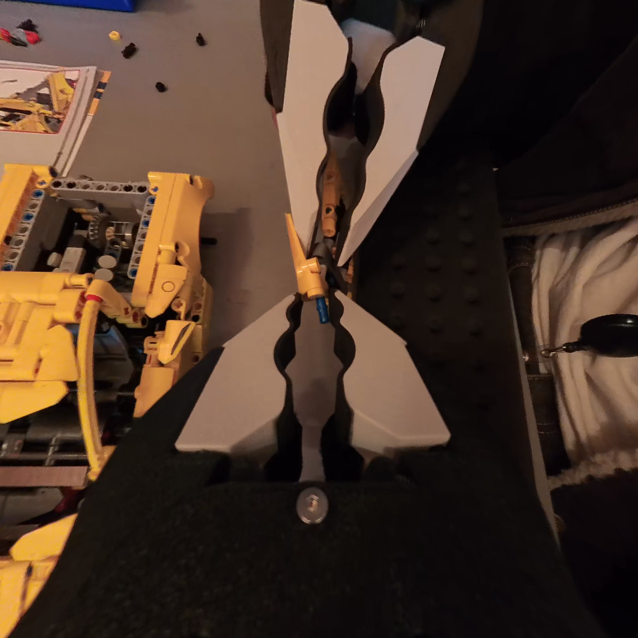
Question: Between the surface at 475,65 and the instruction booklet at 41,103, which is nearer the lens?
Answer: The surface at 475,65

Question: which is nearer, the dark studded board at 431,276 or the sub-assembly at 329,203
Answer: The sub-assembly

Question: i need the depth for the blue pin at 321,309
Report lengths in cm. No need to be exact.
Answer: 13 cm

